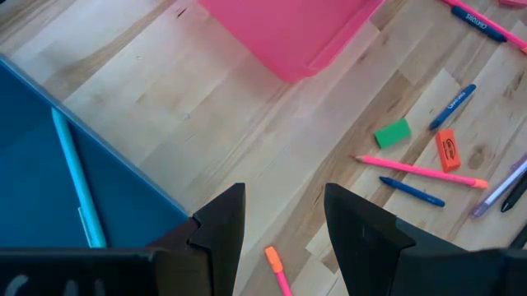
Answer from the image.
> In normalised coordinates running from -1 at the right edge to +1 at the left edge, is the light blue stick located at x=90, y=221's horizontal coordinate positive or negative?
positive
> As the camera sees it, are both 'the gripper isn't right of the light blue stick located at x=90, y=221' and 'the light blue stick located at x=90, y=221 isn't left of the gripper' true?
no
